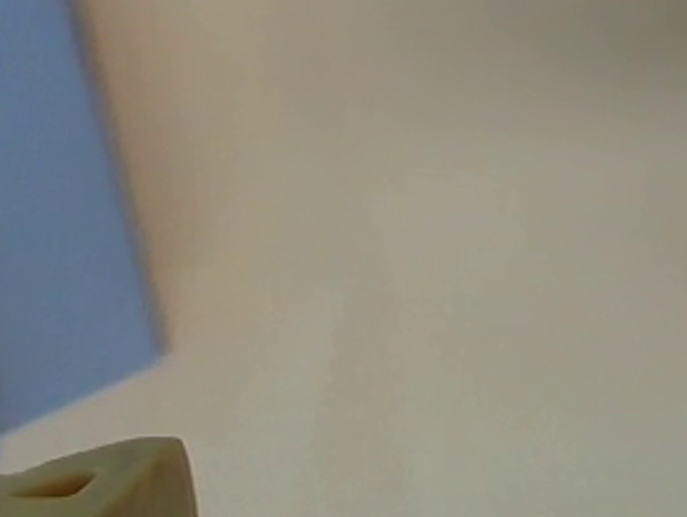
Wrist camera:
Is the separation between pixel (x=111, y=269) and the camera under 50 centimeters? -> yep
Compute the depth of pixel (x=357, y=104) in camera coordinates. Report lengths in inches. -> 6 inches
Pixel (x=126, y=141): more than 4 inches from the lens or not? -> yep
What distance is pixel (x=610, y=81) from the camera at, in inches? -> 5 inches
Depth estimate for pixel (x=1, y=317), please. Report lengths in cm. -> 19 centimeters
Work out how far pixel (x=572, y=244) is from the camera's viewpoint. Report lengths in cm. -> 14 centimeters
